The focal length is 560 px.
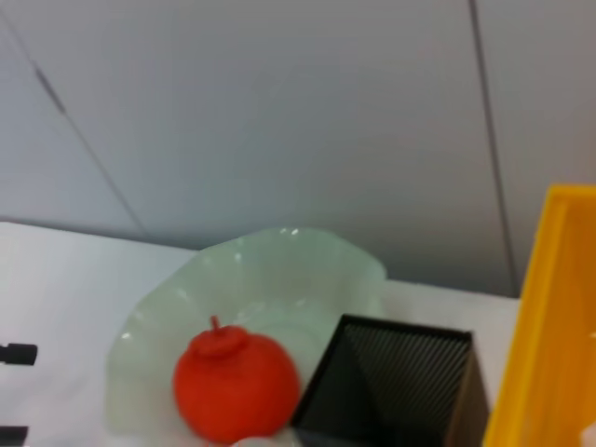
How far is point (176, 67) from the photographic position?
45.6cm

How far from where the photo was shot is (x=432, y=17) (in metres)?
0.353

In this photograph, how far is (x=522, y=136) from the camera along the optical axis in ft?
1.269

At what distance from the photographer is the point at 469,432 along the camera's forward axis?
263 mm

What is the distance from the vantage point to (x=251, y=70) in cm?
43.1

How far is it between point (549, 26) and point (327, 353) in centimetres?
22.8

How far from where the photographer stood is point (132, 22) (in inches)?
17.41

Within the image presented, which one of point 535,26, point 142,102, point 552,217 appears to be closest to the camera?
point 552,217

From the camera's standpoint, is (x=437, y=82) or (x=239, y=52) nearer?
(x=437, y=82)

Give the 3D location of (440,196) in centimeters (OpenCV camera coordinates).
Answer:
(10.8, -2.2, 44.8)

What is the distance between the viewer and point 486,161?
41.1 cm

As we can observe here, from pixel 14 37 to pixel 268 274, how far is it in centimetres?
31.3

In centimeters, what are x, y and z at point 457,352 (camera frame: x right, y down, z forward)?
(7.6, 6.3, 28.2)

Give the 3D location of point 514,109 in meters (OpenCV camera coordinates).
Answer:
(0.139, -0.076, 0.376)

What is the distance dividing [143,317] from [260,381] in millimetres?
133

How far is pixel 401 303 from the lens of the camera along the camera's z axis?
44.5 cm

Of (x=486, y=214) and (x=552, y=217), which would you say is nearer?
(x=552, y=217)

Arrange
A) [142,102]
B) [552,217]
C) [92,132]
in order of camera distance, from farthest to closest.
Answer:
1. [92,132]
2. [142,102]
3. [552,217]

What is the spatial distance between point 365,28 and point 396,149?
98 mm

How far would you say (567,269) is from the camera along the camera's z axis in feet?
1.011

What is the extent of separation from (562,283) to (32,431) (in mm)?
424

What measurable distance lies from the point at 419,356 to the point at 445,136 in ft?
0.588

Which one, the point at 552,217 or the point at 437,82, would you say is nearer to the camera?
the point at 552,217
